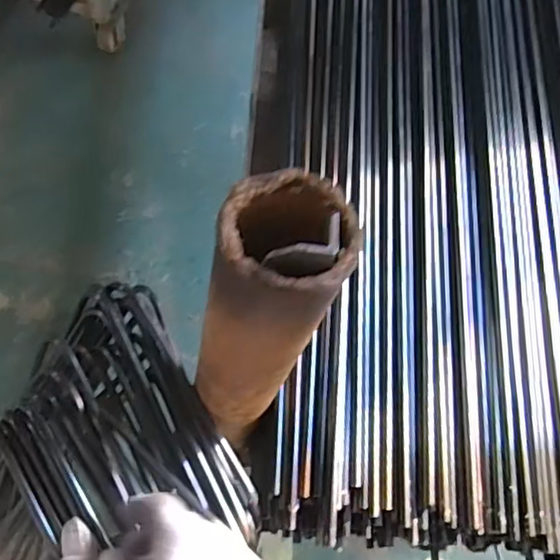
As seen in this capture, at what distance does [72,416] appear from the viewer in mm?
578

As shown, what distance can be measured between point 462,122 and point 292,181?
0.524m

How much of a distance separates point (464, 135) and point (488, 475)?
1.443 feet

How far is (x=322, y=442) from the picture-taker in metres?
0.607

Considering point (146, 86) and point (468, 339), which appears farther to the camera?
point (146, 86)

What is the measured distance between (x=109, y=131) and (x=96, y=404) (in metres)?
1.216

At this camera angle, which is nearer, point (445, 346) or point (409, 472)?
point (409, 472)

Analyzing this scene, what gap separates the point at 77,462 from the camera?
549 mm

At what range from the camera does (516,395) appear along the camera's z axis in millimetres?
654

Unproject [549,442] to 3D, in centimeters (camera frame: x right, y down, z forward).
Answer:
(28.8, 17.5, 64.0)

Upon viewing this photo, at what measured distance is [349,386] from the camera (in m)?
0.646

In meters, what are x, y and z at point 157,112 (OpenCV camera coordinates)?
(-0.342, -0.460, 1.708)

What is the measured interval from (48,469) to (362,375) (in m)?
0.334

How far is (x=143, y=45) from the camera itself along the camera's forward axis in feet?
5.850

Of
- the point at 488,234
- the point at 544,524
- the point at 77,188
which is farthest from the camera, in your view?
the point at 77,188

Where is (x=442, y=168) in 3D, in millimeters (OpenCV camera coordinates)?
(206, -140, 790)

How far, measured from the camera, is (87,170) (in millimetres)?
1599

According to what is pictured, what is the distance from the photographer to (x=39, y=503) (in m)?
0.497

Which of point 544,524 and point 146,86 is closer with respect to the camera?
point 544,524

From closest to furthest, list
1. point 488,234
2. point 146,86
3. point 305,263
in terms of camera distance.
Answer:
1. point 305,263
2. point 488,234
3. point 146,86

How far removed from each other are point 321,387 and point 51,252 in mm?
1010

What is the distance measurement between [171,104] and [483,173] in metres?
1.151

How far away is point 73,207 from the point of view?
154.6cm
